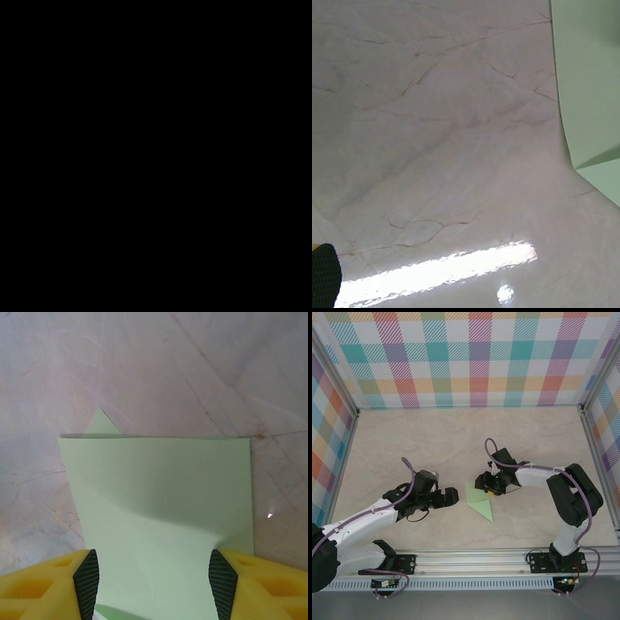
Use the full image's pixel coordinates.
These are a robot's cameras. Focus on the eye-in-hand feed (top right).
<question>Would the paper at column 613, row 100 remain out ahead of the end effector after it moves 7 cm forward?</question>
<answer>Yes.</answer>
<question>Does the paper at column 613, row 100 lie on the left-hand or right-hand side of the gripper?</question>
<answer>Right.</answer>
